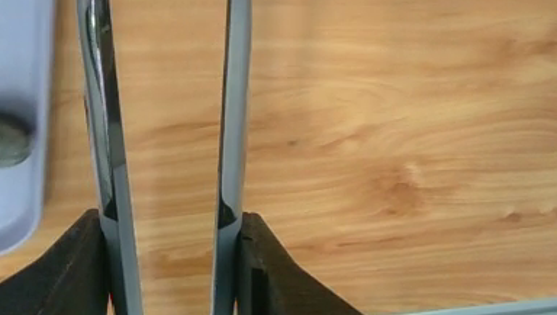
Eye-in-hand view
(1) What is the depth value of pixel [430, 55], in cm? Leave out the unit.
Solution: 30.5
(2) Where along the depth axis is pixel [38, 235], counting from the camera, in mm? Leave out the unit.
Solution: 318
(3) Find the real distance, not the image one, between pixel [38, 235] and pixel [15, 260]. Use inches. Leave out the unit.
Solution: 0.9
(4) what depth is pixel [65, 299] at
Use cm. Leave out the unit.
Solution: 9.4
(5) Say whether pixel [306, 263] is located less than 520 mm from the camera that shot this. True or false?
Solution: true
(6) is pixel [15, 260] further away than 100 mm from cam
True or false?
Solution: true
